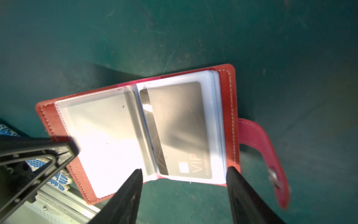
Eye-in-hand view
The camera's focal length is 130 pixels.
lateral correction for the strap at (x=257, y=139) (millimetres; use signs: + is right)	56
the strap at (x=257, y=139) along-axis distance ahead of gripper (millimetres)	15
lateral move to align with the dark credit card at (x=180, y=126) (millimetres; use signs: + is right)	-4
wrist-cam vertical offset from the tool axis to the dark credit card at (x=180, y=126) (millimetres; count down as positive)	-29
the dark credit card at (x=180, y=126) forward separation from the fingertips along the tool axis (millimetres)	23
